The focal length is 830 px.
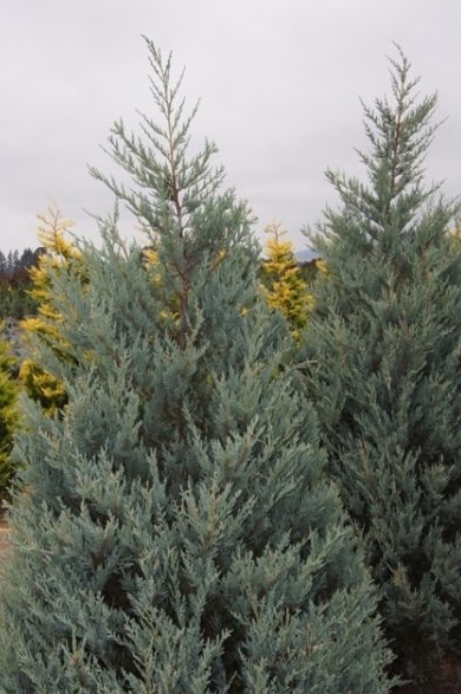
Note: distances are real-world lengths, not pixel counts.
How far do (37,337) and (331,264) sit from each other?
2132mm

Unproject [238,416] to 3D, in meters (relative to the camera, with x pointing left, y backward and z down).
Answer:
(-0.02, -2.58, 0.22)

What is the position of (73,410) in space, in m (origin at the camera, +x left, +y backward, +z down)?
(0.48, -2.54, 0.20)

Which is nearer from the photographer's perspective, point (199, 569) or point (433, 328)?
point (199, 569)

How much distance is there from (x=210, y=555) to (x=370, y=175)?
2570 millimetres

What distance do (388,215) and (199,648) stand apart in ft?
8.70

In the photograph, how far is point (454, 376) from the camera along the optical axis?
4.06m

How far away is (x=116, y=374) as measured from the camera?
262 centimetres

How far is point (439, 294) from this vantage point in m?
4.12

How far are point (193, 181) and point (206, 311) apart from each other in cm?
45

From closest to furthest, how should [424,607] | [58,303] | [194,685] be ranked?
[194,685] < [58,303] < [424,607]

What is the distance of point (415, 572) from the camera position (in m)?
4.00

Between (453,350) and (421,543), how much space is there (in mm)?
925

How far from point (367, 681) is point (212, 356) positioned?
115 centimetres

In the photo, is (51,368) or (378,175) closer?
(51,368)

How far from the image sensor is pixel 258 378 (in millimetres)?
2620

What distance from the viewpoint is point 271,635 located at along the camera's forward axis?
7.79ft

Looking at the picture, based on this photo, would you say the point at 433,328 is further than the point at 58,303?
Yes

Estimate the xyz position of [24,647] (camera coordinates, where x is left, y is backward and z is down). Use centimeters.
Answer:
(61, -239, 89)

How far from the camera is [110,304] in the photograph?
105 inches

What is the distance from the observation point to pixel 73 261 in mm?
2988

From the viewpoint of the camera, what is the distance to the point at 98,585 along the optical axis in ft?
7.92

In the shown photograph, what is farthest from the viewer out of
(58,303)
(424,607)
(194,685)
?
(424,607)
